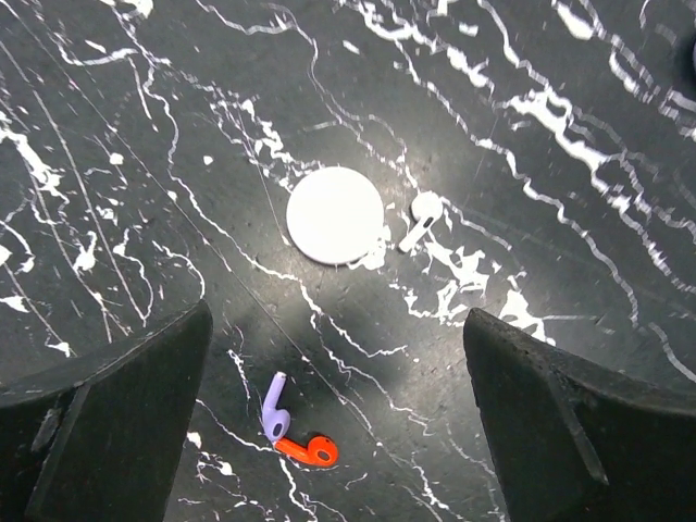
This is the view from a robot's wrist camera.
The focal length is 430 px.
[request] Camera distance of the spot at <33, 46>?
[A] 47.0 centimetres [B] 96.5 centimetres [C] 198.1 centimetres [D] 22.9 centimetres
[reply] [D] 22.9 centimetres
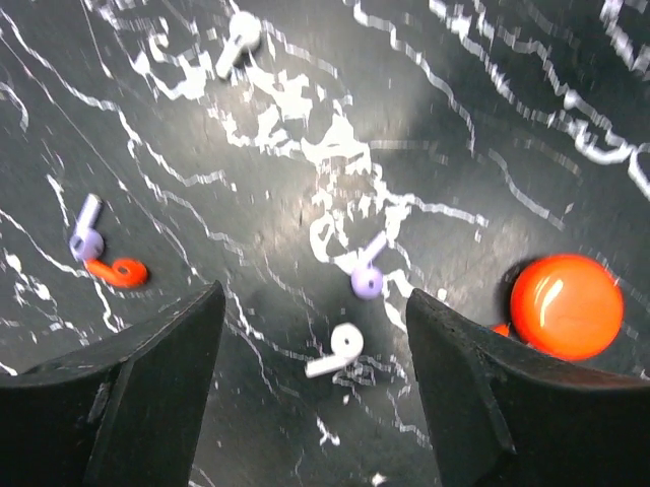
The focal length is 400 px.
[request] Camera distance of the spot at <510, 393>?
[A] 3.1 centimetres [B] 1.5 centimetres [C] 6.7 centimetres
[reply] [C] 6.7 centimetres
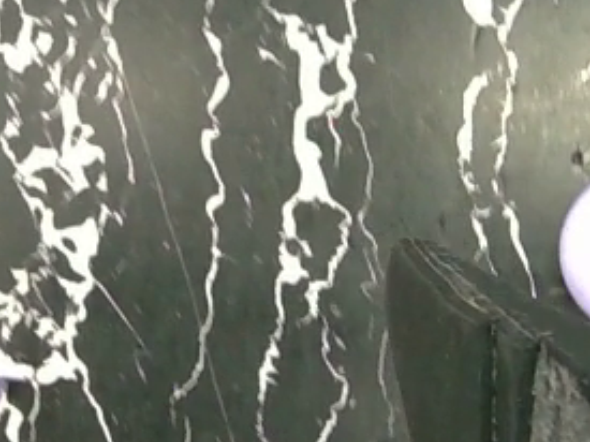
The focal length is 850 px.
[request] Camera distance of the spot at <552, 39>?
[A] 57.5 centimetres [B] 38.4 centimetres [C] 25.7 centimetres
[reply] [C] 25.7 centimetres
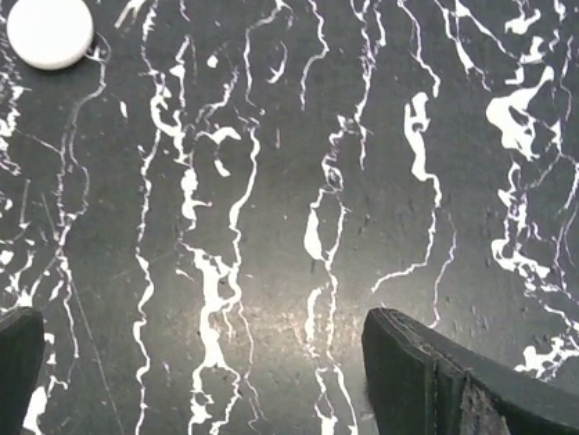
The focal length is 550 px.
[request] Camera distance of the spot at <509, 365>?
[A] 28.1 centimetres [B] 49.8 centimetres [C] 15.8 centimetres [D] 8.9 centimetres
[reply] [A] 28.1 centimetres
